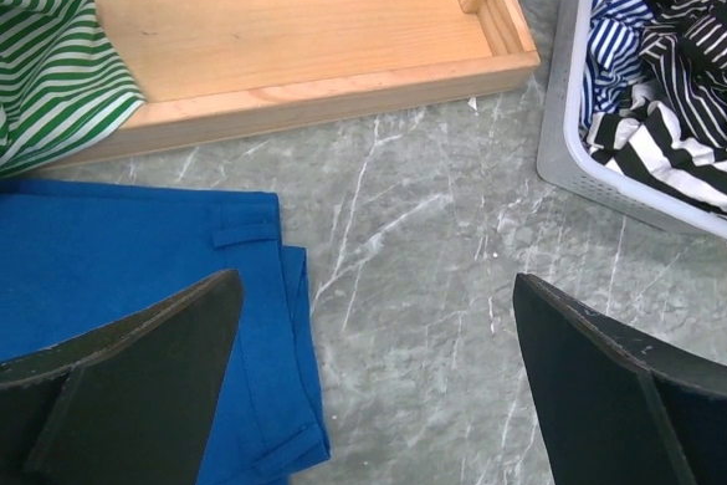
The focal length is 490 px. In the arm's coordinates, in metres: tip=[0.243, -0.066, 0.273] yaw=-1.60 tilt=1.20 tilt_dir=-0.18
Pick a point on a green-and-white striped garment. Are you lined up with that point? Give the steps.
Green-and-white striped garment: at (70, 91)
Where the gripper would land, going straight down: (276, 332)
Gap right in the image: about -0.156 m
Gap up in the image: about 0.154 m
Image right, in the arm's axes = (cos(yaw), sin(yaw)) = (cos(-1.60), sin(-1.60)) = (-0.029, -1.000)
Image up, in the arm's axes = (-sin(yaw), cos(yaw)) = (1.000, -0.029)
Move = gap right * image right + gap up * image up = -0.156 * (-0.029, -1.000) + 0.154 * (1.000, -0.029) = (0.159, 0.152) m
Target = tip + move = (0.243, -0.066) + (0.159, 0.152) = (0.402, 0.086) m
Distance to move = sqrt(0.159^2 + 0.152^2) = 0.220 m
Lined up (within 0.02 m)? 0.220 >= 0.02, so no
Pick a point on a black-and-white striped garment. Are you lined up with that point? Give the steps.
Black-and-white striped garment: at (725, 75)
Where the gripper would land, going straight down: (276, 332)
Gap right in the image: about 0.349 m
Gap up in the image: about 0.223 m
Image right, in the arm's axes = (cos(yaw), sin(yaw)) = (cos(-1.60), sin(-1.60)) = (-0.029, -1.000)
Image up, in the arm's axes = (-sin(yaw), cos(yaw)) = (1.000, -0.029)
Move = gap right * image right + gap up * image up = 0.349 * (-0.029, -1.000) + 0.223 * (1.000, -0.029) = (0.213, -0.355) m
Target = tip + move = (0.243, -0.066) + (0.213, -0.355) = (0.456, -0.421) m
Distance to move = sqrt(0.213^2 + (-0.355)^2) = 0.414 m
Lined up (within 0.02 m)? 0.414 >= 0.02, so no
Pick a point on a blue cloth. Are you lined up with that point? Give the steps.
Blue cloth: at (78, 243)
Where the gripper would land, going straight down: (276, 332)
Gap right in the image: about -0.138 m
Gap up in the image: about 0.054 m
Image right, in the arm's axes = (cos(yaw), sin(yaw)) = (cos(-1.60), sin(-1.60)) = (-0.029, -1.000)
Image up, in the arm's axes = (-sin(yaw), cos(yaw)) = (1.000, -0.029)
Move = gap right * image right + gap up * image up = -0.138 * (-0.029, -1.000) + 0.054 * (1.000, -0.029) = (0.058, 0.136) m
Target = tip + move = (0.243, -0.066) + (0.058, 0.136) = (0.301, 0.070) m
Distance to move = sqrt(0.058^2 + 0.136^2) = 0.148 m
Lined up (within 0.02 m)? 0.148 >= 0.02, so no
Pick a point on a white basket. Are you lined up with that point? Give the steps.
White basket: at (567, 166)
Where the gripper would land, going straight down: (276, 332)
Gap right in the image: about 0.240 m
Gap up in the image: about 0.153 m
Image right, in the arm's axes = (cos(yaw), sin(yaw)) = (cos(-1.60), sin(-1.60)) = (-0.029, -1.000)
Image up, in the arm's axes = (-sin(yaw), cos(yaw)) = (1.000, -0.029)
Move = gap right * image right + gap up * image up = 0.240 * (-0.029, -1.000) + 0.153 * (1.000, -0.029) = (0.146, -0.244) m
Target = tip + move = (0.243, -0.066) + (0.146, -0.244) = (0.389, -0.310) m
Distance to move = sqrt(0.146^2 + (-0.244)^2) = 0.284 m
Lined up (within 0.02 m)? 0.284 >= 0.02, so no
